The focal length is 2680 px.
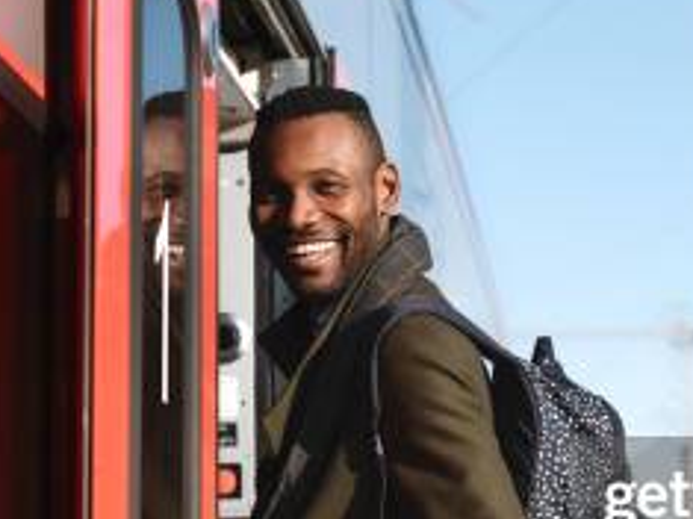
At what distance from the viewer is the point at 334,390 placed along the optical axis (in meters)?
2.87

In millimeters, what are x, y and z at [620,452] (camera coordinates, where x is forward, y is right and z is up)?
(3100, 318, -224)

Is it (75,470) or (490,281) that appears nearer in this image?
(75,470)

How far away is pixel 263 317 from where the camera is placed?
4304 mm

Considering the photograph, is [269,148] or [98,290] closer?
[98,290]

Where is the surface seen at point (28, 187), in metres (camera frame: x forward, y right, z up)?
(2.42, -0.29, 0.06)

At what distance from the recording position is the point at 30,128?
2.41m

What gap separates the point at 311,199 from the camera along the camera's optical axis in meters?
2.98

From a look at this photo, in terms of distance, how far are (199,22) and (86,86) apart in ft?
1.71

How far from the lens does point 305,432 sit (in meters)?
2.88

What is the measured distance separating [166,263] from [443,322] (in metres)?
0.32

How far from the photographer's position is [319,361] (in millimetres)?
2931

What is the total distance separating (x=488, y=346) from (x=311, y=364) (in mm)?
208

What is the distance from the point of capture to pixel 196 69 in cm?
295

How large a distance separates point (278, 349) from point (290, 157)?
225 mm

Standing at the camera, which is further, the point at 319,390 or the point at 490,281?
the point at 490,281

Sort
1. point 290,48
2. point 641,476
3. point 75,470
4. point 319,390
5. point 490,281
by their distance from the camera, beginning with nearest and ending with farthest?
point 75,470 → point 319,390 → point 290,48 → point 641,476 → point 490,281

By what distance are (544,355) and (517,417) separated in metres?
0.24

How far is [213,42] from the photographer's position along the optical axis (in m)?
3.04

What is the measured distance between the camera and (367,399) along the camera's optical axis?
9.33 feet

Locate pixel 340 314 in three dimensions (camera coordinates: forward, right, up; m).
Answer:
(2.97, -0.01, -0.06)

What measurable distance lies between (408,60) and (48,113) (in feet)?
14.0

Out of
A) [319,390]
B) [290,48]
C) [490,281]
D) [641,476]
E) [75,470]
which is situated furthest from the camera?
[490,281]
